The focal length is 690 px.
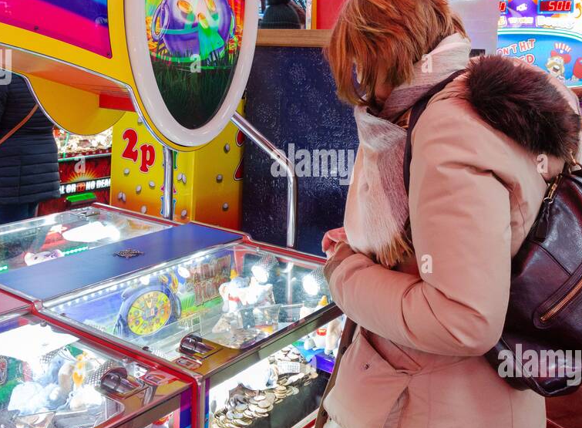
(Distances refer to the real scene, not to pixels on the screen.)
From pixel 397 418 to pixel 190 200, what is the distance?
145cm

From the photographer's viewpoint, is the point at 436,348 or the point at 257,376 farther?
the point at 257,376

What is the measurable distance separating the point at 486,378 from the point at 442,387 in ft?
0.28

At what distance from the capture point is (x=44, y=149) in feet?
10.8

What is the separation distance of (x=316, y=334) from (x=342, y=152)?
66cm

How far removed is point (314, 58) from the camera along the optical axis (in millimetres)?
2397

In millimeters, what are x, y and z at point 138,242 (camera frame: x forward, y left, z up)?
(2125, 467, -87)

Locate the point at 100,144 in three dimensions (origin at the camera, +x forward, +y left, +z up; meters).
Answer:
(5.67, 1.56, 0.57)

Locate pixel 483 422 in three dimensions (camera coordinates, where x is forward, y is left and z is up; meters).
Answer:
(1.20, -0.34, -0.36)

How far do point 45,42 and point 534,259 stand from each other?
0.92m

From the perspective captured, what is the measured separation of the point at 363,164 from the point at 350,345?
1.18 feet

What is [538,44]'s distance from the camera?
14.4 ft

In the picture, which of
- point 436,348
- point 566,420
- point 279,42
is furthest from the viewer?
point 279,42

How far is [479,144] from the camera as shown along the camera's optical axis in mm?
1033

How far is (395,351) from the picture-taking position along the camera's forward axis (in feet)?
4.05

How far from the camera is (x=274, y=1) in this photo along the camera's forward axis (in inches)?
183

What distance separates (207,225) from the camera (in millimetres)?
2375

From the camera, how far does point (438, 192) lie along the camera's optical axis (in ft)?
3.41

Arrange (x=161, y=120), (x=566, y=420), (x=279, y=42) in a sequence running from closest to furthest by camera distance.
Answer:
(x=161, y=120), (x=566, y=420), (x=279, y=42)

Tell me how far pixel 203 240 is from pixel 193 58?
767mm

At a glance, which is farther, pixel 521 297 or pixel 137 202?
pixel 137 202

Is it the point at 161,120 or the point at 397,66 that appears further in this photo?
the point at 161,120

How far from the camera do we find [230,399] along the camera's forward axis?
1859 mm
